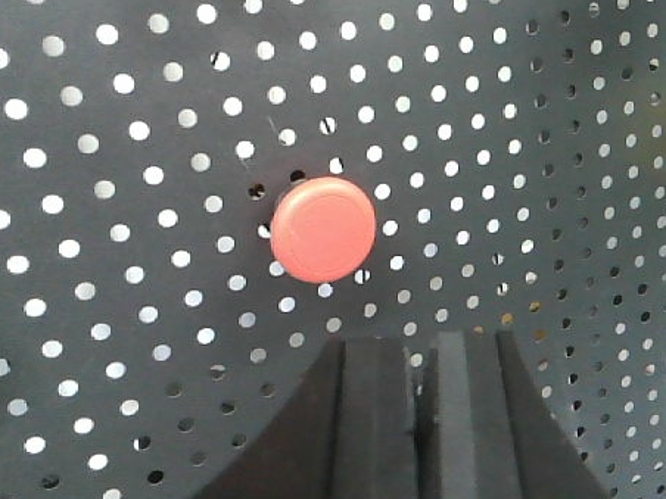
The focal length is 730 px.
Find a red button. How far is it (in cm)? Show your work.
Pixel: (324, 230)
Edge pixels: (299, 278), (346, 180)
Apparent span = √((346 − 299)² + (278 − 180)²) = 109 px
Real span ≈ 3.8 cm
Distance = focal length × real span ÷ apparent span = 730 × 3.8 ÷ 109 = 25.4 cm
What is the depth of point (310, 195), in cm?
25.1
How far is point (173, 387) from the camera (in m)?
0.265
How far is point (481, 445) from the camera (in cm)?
8.5
